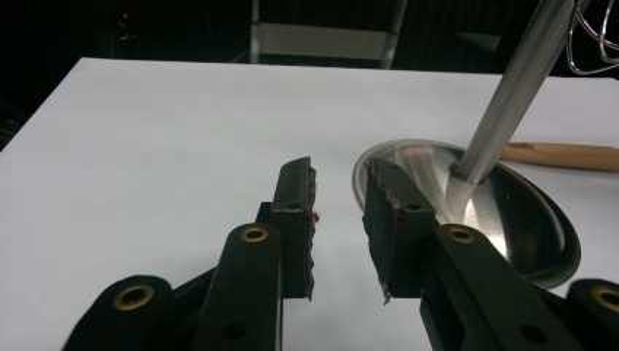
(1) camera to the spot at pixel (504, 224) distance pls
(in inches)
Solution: 7.8
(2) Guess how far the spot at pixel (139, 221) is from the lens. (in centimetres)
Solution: 17.0
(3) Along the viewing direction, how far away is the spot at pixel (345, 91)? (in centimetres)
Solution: 35.2
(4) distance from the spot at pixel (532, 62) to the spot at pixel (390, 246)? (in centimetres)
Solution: 14.4
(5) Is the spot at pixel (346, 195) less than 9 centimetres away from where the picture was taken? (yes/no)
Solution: no
